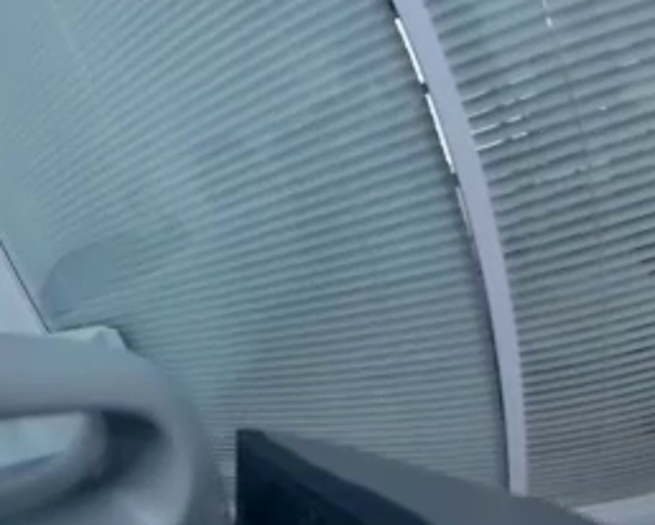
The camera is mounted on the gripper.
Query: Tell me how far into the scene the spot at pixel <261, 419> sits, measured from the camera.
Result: 83.4 centimetres
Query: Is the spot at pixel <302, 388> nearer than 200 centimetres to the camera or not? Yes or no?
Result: yes
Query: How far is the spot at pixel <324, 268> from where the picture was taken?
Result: 63.5 centimetres
